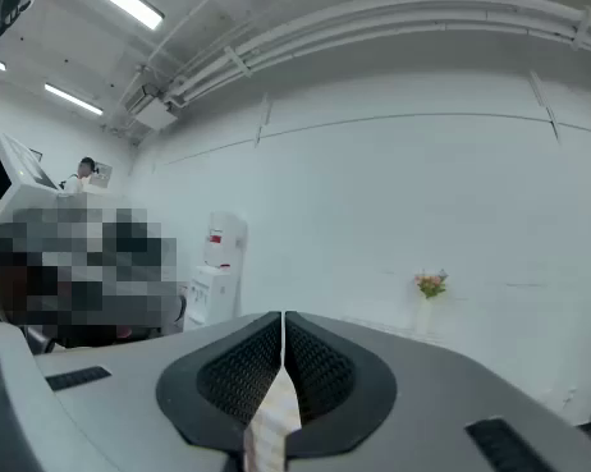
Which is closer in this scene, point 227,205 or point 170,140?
point 227,205

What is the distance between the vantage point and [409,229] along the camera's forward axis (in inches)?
41.01

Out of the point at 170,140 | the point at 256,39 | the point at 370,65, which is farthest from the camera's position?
the point at 170,140

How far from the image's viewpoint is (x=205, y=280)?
1.365 metres

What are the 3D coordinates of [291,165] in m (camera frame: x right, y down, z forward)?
(-0.035, -0.563, 1.478)

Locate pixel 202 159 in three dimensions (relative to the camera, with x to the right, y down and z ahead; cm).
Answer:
(-113.7, -92.2, 209.8)

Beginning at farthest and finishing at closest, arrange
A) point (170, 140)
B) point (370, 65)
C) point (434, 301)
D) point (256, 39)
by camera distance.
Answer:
point (170, 140) > point (370, 65) > point (256, 39) > point (434, 301)

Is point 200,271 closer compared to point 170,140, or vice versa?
point 200,271

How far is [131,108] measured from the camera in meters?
2.114

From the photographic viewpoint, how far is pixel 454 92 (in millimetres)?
926

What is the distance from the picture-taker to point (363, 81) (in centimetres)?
126.4

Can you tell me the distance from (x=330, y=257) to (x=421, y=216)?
610mm

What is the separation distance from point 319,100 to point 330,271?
4.673 ft

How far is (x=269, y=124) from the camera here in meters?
1.658

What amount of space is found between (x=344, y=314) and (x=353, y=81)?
1.808m

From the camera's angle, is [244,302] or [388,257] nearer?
[388,257]

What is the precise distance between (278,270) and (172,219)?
174.1 centimetres

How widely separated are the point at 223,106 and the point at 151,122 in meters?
1.622

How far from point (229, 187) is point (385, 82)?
5.485 ft

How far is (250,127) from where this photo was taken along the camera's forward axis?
177.9cm

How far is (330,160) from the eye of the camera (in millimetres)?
1322

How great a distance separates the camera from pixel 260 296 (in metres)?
1.471

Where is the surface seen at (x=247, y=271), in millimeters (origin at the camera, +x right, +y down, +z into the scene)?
(-391, 297, 1555)
